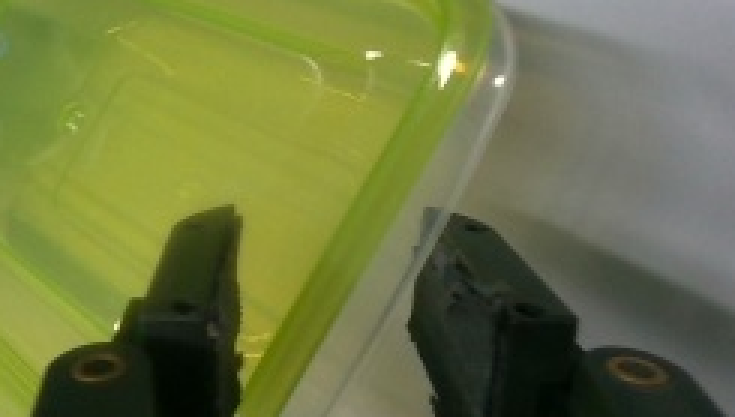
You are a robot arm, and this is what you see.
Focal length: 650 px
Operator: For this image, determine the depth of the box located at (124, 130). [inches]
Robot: I'd say 6.9 inches.
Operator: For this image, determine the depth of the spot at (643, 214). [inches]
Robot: I'd say 5.3 inches.
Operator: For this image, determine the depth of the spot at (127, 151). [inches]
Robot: I'd say 6.9 inches.
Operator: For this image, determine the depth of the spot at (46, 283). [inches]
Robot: I'd say 6.4 inches.
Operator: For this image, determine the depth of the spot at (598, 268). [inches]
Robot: I'd say 5.2 inches.
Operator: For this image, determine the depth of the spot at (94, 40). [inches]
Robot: I'd say 7.4 inches.
